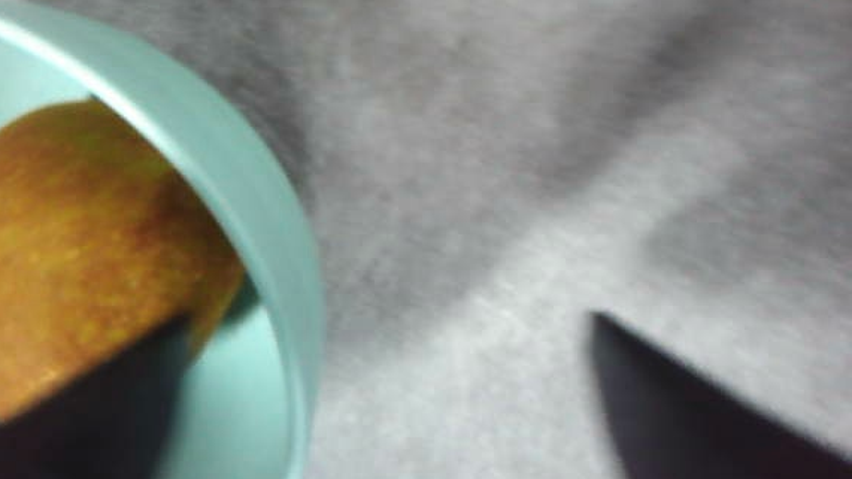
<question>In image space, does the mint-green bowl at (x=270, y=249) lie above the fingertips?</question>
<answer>yes</answer>
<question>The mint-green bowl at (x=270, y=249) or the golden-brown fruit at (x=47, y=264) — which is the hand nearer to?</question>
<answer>the mint-green bowl</answer>
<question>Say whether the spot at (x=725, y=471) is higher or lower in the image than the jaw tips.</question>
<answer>lower</answer>
